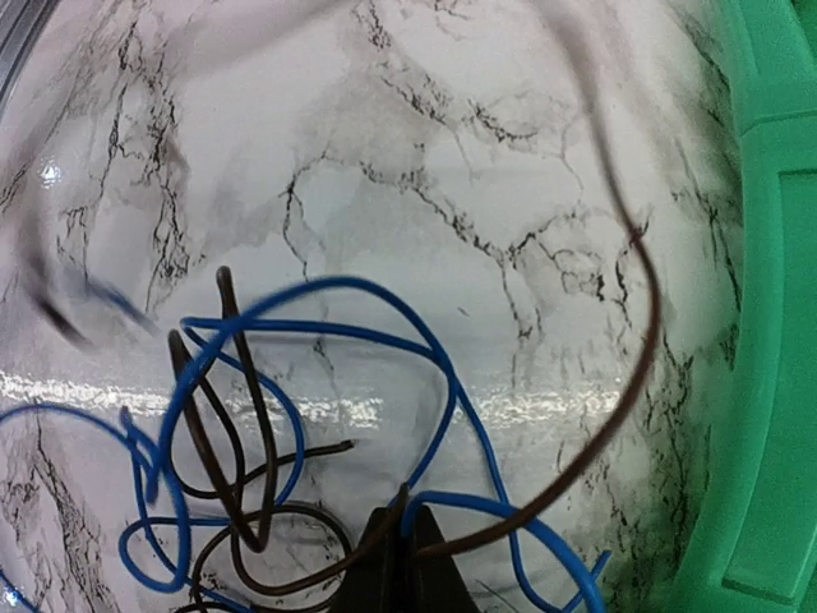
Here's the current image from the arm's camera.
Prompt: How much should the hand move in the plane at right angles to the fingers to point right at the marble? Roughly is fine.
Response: Left: 0.00 m, up: 0.08 m.

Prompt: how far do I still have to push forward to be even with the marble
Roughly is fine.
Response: Roughly 0.06 m.

